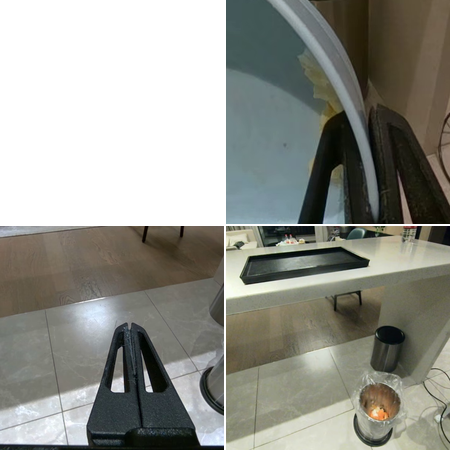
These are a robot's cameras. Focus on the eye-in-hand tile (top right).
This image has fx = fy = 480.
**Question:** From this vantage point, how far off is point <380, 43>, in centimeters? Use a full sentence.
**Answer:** In camera coordinates, point <380, 43> has a depth of 103.5cm.

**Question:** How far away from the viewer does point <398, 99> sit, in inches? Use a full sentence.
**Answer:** Point <398, 99> sits 40.4in from the camera.

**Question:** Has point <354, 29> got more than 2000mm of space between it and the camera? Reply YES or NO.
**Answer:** NO

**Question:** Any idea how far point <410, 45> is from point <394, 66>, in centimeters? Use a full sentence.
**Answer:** From point <410, 45> to point <394, 66> it is 9.5cm.

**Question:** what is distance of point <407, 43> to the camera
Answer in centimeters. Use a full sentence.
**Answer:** Relative to the camera, point <407, 43> sits at a depth of 92.0cm.

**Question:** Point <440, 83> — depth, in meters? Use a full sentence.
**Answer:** Relative to the camera, point <440, 83> sits at a depth of 0.869m.

